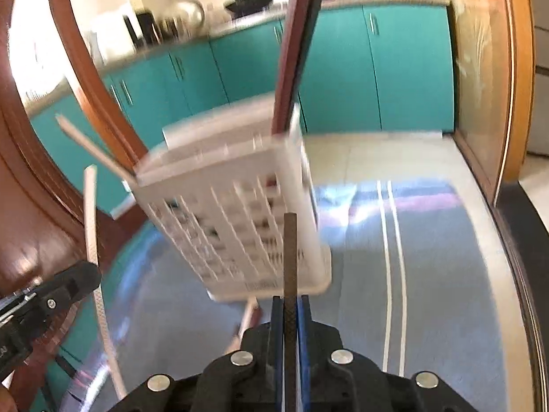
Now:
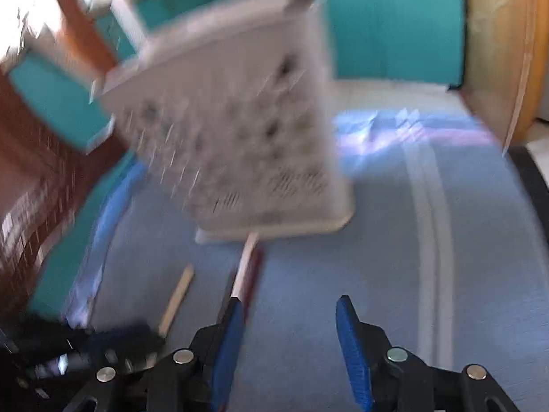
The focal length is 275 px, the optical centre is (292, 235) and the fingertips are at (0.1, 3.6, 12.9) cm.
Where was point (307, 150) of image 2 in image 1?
[292, 237]
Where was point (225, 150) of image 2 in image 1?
[229, 237]
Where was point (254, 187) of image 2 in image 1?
[252, 263]
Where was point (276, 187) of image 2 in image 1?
[269, 263]
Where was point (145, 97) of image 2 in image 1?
[167, 196]
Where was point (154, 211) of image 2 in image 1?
[172, 274]
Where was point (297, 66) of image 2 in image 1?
[279, 181]
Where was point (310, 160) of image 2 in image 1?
[295, 244]
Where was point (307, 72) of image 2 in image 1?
[288, 184]
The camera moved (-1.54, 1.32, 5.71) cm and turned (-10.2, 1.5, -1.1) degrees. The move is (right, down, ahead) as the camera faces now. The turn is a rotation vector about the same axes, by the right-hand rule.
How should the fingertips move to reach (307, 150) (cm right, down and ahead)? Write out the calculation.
Same point in image 1: (292, 237)
Lens distortion: too large to triangulate
Depth: about 15.6 cm
Right of the camera: about 0.9 cm
Down from the camera: about -5.0 cm
Offset = (right, down, depth) - fingertips = (0.9, -5.0, 15.6) - (0.1, 3.6, 12.9) = (0.8, -8.6, 2.7) cm
Between the fingers? no
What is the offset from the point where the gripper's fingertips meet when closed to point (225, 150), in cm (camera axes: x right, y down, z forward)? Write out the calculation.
Same point in image 1: (229, 237)
Lens distortion: too large to triangulate
Depth: about 16.0 cm
Right of the camera: about -4.1 cm
Down from the camera: about -5.2 cm
Offset = (right, down, depth) - fingertips = (-4.1, -5.2, 16.0) - (0.1, 3.6, 12.9) = (-4.2, -8.8, 3.1) cm
Between the fingers? no
